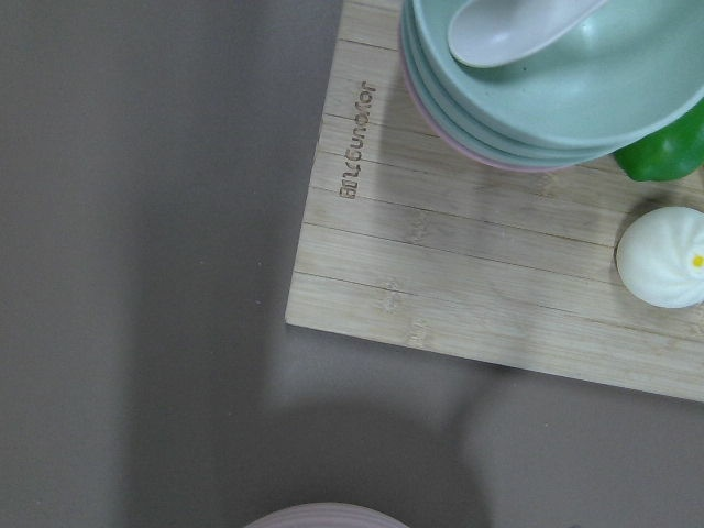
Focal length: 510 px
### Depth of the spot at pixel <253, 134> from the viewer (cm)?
32.4 cm.

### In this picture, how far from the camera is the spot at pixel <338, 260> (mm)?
315 mm.

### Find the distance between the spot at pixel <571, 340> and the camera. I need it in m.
0.320 m.

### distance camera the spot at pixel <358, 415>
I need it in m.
0.337 m.

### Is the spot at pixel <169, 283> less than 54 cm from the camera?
Yes.

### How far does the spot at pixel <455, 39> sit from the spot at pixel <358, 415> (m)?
0.233 m.

